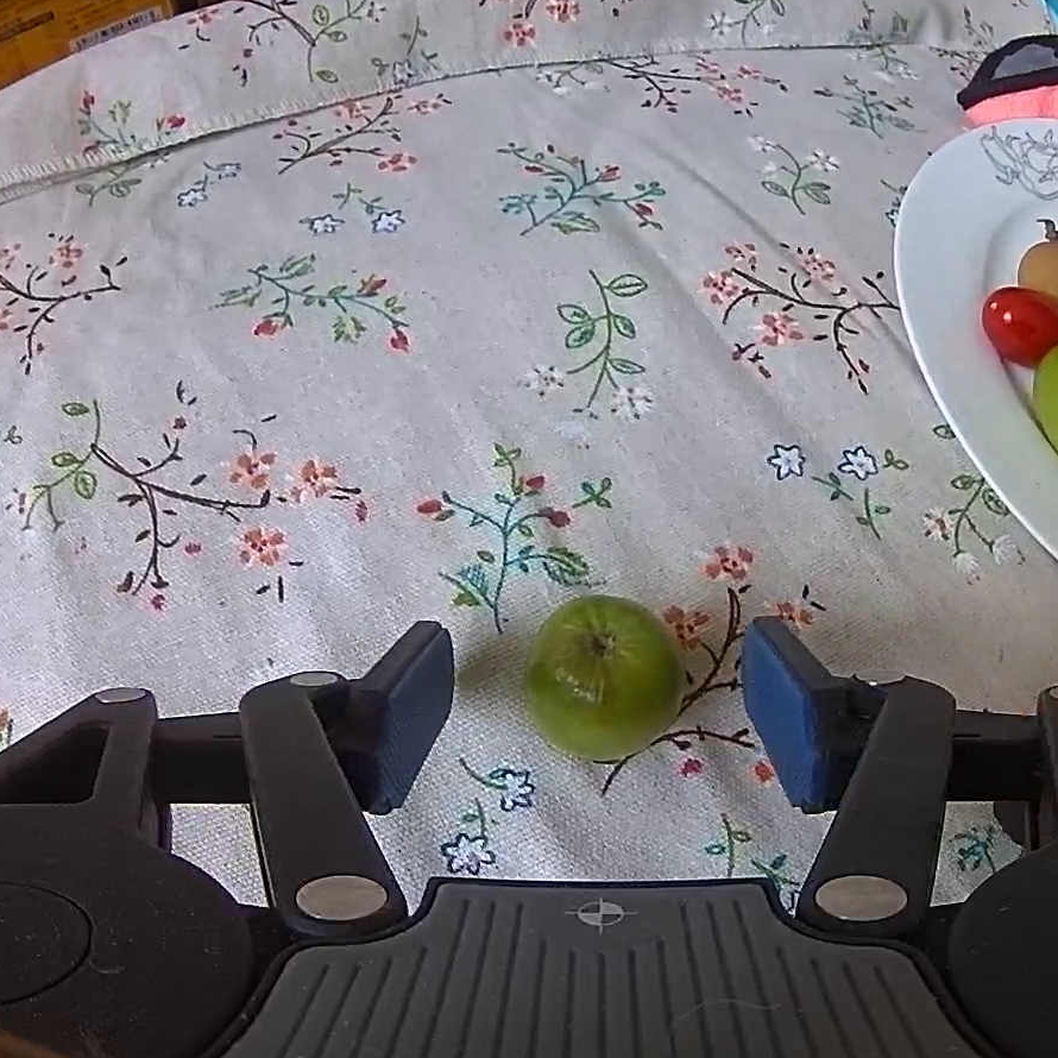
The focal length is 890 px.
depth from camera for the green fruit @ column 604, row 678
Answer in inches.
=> 5.7 in.
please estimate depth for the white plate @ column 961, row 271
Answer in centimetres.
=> 23.6 cm.
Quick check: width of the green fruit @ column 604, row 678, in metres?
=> 0.028 m.
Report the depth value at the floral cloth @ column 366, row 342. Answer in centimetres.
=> 21.5 cm.
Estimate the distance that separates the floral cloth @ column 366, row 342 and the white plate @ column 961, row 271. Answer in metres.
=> 0.164 m.
